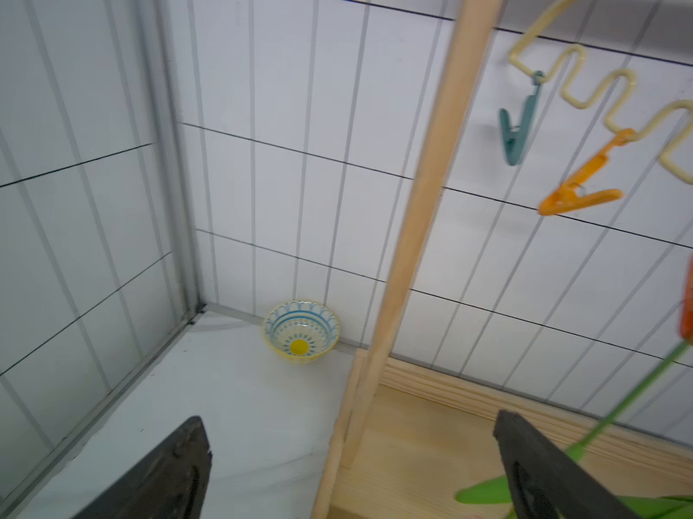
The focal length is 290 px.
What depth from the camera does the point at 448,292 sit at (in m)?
0.420

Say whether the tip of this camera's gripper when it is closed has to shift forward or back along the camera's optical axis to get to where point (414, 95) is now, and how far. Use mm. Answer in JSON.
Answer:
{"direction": "forward", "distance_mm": 216}

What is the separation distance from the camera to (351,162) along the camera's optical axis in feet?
1.166

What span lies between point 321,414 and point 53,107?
44.1cm

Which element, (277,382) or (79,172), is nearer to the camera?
(79,172)

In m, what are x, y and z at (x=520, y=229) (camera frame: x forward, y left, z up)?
(0.361, -0.216, 0.035)

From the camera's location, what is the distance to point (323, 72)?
31.7 cm

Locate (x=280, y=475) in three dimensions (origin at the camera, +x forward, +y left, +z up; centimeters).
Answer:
(33.9, 7.7, -23.6)

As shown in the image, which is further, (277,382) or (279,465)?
(277,382)

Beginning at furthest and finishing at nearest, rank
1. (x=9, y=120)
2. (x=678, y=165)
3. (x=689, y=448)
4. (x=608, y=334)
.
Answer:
(x=689, y=448) > (x=608, y=334) > (x=678, y=165) > (x=9, y=120)

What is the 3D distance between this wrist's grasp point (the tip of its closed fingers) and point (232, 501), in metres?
0.316

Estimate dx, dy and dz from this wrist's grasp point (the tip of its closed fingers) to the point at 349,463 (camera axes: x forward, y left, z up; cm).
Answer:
(25.4, -0.4, -17.9)

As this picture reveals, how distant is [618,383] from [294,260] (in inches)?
20.76

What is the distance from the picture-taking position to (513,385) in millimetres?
486

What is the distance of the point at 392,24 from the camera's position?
0.289 meters

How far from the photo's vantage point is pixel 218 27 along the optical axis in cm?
31.9

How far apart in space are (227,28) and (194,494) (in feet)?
1.277

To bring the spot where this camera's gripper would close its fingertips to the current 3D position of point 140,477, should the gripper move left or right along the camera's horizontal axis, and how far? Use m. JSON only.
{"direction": "left", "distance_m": 0.047}

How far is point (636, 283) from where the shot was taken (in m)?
0.375

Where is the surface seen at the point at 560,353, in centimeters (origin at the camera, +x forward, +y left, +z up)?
(43.9, -32.2, -13.2)

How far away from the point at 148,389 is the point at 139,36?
41.2cm

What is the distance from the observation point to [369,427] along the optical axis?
395mm

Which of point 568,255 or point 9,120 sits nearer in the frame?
point 9,120

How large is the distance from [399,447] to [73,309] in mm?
441

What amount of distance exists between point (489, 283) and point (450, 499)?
254 millimetres

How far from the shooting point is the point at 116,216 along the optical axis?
38.1 cm

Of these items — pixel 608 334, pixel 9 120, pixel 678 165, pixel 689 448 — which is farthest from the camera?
pixel 689 448
